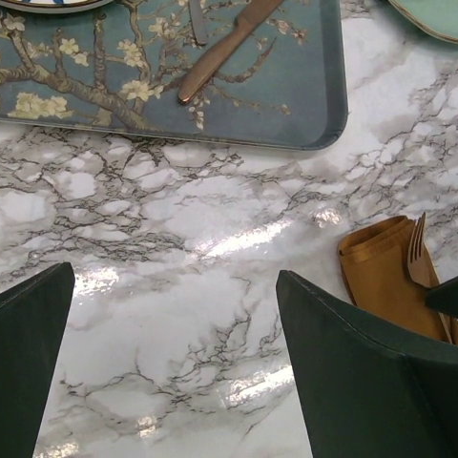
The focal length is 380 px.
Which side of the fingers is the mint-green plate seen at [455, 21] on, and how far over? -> Right: 0.288m
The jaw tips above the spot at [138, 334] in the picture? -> Yes
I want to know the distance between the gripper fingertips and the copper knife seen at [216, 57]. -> 0.249m
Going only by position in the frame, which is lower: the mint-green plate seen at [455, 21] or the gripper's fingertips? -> The gripper's fingertips
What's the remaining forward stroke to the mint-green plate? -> 0.339m
